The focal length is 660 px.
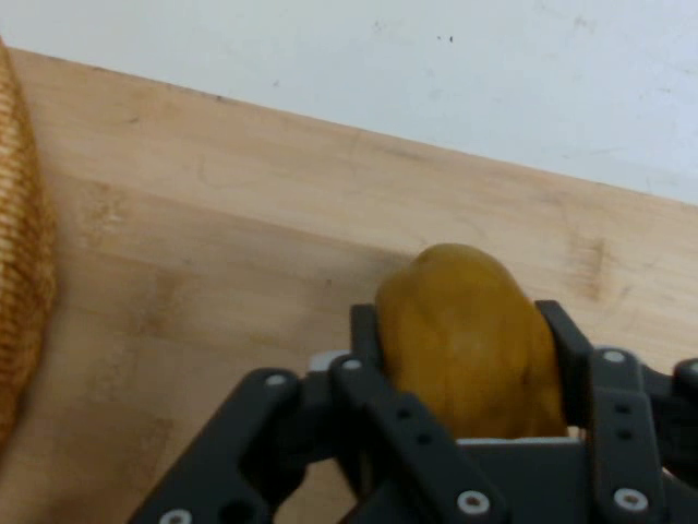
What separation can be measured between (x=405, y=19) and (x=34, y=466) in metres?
0.222

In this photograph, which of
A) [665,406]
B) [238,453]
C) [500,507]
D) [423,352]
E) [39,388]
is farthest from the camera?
[39,388]

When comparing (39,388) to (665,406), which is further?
(39,388)

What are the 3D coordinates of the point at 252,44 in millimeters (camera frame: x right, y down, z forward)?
(-41, -92, 280)

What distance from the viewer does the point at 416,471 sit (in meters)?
0.099

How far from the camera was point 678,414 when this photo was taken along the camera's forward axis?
0.452ft

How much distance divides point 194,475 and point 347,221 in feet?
0.462

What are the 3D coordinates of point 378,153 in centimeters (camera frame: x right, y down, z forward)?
(1.1, -4.0, 24.7)

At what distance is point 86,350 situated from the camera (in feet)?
0.725

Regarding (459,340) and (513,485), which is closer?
(513,485)

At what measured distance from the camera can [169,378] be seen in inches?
8.60

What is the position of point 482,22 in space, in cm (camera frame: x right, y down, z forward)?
(5.7, -10.2, 28.5)

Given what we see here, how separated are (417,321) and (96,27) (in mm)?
205

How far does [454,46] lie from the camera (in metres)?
0.281

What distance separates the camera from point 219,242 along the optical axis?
0.768 ft

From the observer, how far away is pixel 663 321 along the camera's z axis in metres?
0.227

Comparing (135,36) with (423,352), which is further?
(135,36)

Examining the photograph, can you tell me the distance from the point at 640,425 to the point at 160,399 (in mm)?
153

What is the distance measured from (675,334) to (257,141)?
0.162m

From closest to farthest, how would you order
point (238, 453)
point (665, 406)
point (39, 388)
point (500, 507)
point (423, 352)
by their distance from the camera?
point (500, 507), point (238, 453), point (665, 406), point (423, 352), point (39, 388)

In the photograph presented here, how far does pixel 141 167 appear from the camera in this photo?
0.797 feet

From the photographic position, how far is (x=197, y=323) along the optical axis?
225 mm

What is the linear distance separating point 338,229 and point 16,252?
0.361ft
